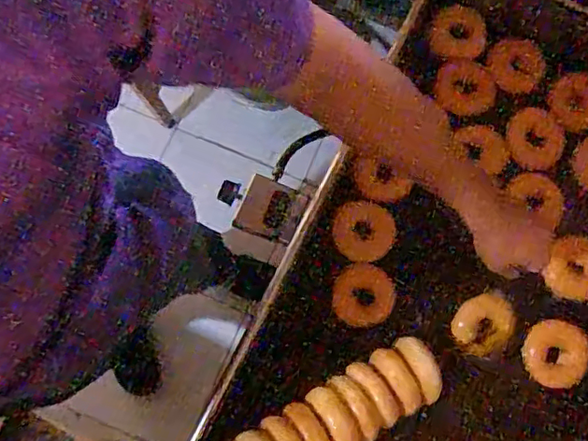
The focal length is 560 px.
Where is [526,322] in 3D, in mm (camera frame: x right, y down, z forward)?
(341, 150, 800)

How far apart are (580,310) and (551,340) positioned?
6.0 centimetres

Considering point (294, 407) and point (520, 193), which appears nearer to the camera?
point (294, 407)

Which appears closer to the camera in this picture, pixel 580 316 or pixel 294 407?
pixel 294 407

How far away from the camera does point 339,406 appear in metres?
0.686

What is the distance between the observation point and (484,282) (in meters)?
0.831

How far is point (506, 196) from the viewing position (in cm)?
83.4

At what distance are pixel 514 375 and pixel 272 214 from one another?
45.1 cm

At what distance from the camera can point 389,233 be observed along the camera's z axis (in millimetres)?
830

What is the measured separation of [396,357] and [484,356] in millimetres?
158

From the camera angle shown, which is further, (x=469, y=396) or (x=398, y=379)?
(x=469, y=396)

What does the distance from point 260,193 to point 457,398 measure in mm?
447

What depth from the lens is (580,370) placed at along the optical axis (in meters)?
0.756

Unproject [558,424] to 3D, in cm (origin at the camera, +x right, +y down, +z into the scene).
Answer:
(36.1, 27.9, 74.6)

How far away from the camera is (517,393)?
2.550 feet

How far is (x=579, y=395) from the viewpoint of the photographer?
74.7 centimetres

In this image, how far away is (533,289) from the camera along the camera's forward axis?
0.808 m

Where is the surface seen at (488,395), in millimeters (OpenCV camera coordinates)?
(278, 250, 789)

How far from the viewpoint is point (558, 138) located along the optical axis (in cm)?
81.0

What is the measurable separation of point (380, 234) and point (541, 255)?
24.3 centimetres

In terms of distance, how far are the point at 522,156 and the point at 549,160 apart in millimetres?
40
